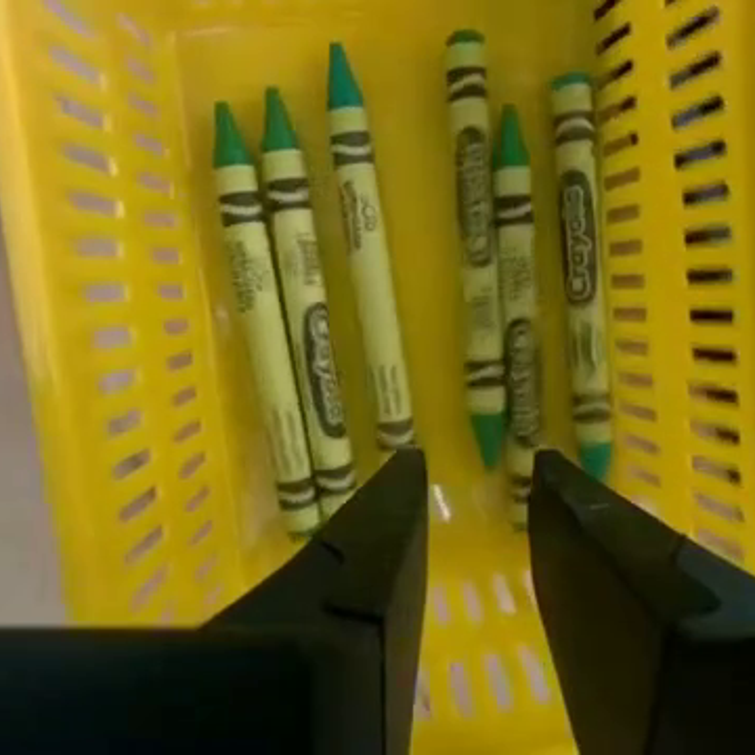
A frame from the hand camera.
Query: How much space is there between your fingertips and the yellow bin seen at (739, 315), in centimetres?
Result: 5 cm
